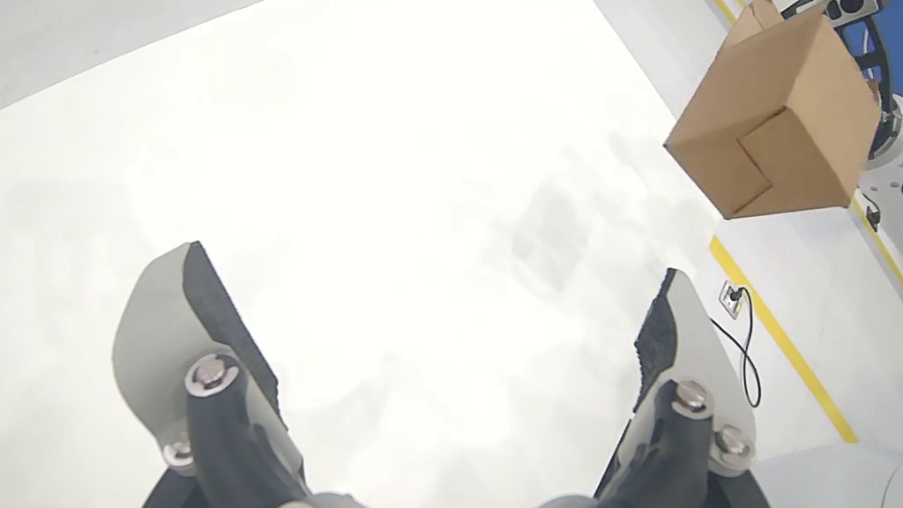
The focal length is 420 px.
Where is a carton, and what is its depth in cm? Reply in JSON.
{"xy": [783, 125], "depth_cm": 22.4}
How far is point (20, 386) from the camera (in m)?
0.241
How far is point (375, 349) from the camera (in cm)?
36.4
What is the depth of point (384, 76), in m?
0.443
